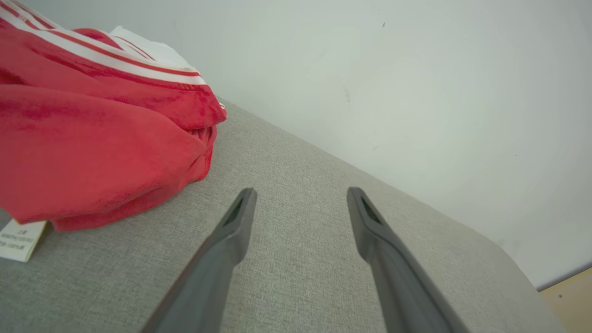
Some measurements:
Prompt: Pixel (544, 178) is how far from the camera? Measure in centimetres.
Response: 67.6 cm

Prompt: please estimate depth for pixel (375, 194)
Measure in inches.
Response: 14.7 in

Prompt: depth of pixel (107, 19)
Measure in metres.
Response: 0.496 m

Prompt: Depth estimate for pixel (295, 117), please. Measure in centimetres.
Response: 60.1 cm

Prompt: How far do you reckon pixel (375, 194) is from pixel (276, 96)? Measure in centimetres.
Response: 34.3 cm

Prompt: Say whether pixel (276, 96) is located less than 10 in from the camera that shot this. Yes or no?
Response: no

